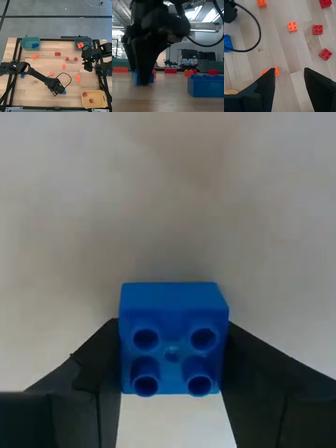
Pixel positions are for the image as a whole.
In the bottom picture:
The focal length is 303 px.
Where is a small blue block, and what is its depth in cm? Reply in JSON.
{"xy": [172, 337], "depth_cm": 8.8}
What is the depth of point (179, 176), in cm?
9.1
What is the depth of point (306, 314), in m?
0.103
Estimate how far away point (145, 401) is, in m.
0.124
